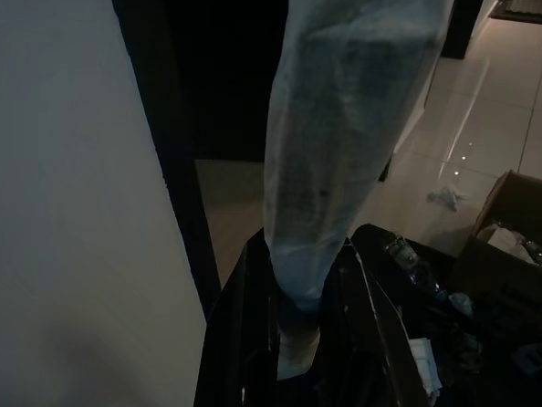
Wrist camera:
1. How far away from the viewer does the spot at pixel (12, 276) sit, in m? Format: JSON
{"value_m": 0.219}
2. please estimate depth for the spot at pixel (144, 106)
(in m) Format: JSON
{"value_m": 0.260}
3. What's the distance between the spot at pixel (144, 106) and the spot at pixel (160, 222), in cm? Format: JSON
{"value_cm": 10.6}
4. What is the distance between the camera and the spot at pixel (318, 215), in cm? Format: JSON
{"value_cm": 6.3}
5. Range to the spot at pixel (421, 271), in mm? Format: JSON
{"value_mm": 833}
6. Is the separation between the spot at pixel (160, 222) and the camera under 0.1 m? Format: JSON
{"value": false}
